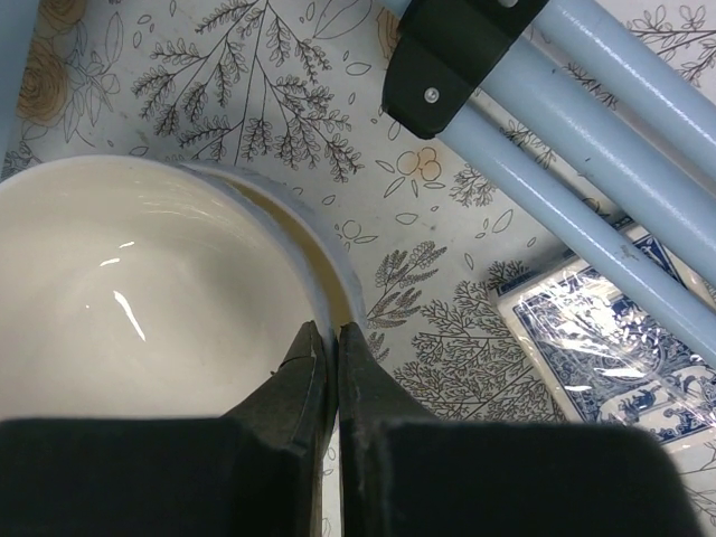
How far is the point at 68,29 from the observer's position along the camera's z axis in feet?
0.68

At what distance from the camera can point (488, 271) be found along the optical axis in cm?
20.5

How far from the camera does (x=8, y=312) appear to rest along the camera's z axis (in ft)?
0.48

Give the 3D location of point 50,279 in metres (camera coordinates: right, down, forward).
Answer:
(-0.100, 0.003, 0.152)

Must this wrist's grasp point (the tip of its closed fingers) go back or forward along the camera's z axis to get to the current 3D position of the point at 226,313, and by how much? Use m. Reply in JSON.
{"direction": "forward", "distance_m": 0.022}

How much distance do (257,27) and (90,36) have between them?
3.08 inches

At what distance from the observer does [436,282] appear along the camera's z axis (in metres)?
0.21

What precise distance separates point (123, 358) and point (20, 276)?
4.4cm

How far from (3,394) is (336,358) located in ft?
0.36

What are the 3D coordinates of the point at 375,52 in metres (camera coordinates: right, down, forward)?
(0.007, -0.084, 0.189)

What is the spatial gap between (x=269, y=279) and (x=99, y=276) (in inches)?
2.35

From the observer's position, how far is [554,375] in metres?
0.19

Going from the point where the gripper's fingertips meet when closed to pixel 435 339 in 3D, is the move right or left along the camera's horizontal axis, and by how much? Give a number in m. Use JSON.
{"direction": "right", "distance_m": 0.042}

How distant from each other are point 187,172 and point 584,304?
147 millimetres

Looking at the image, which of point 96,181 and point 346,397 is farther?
point 96,181

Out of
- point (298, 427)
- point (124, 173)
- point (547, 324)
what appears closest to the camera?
point (298, 427)

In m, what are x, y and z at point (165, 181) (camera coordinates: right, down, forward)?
(-0.053, -0.024, 0.130)

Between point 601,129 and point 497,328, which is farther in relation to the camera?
point 497,328

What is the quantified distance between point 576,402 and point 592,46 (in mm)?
132

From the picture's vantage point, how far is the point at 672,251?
0.522ft

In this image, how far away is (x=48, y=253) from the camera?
0.15 metres

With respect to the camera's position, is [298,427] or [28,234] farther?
[28,234]

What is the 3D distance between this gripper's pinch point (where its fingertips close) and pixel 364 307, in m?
0.07

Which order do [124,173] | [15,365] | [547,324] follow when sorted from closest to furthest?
1. [124,173]
2. [15,365]
3. [547,324]

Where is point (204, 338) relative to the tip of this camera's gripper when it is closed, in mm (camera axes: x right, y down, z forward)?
(-48, 5, 24)

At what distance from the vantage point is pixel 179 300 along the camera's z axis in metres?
0.17

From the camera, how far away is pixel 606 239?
0.16 meters
